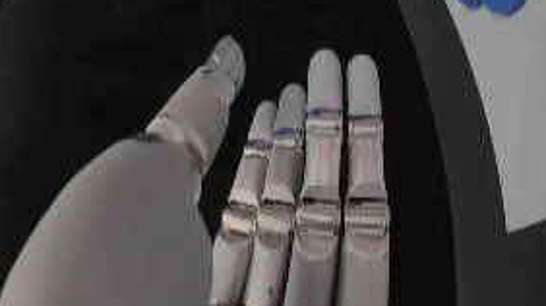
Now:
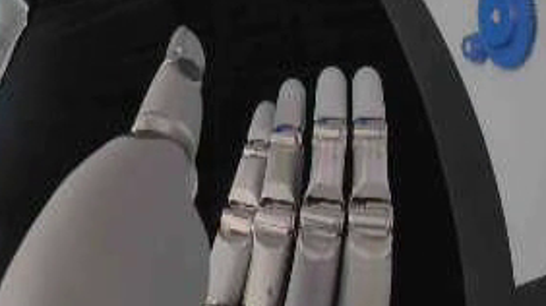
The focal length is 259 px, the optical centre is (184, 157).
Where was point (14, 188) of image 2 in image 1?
[1, 147]
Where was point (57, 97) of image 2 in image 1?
[42, 51]
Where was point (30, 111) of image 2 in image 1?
[14, 67]
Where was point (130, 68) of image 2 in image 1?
[117, 18]
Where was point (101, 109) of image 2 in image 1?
[88, 60]
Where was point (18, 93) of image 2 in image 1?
[2, 51]
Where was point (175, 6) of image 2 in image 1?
out of view
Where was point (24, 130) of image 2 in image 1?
[9, 87]
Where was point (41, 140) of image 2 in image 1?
[27, 96]
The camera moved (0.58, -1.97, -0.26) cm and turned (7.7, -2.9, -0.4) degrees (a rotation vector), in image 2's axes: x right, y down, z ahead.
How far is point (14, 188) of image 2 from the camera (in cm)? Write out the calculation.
In image 1: (1, 147)
Lens distortion: too large to triangulate
Depth ≈ 101.6 cm
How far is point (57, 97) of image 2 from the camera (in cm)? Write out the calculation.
In image 1: (42, 51)
Lens distortion: too large to triangulate
Depth ≈ 112.6 cm
